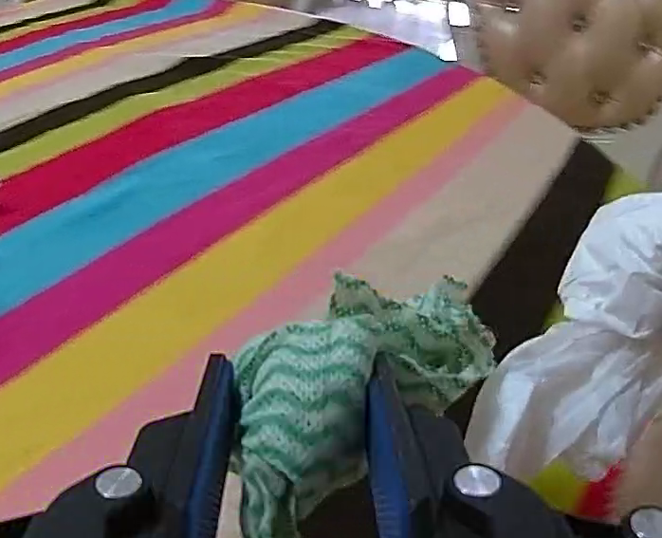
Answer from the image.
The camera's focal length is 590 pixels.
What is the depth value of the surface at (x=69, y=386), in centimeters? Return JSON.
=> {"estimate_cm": 22.3}
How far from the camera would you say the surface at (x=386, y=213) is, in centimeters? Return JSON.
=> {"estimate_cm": 35.2}
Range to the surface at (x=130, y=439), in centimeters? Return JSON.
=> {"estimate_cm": 20.7}
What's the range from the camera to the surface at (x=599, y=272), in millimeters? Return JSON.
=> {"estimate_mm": 160}
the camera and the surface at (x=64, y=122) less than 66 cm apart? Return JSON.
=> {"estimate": true}
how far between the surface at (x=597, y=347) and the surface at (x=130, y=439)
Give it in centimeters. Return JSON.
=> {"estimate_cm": 16.6}
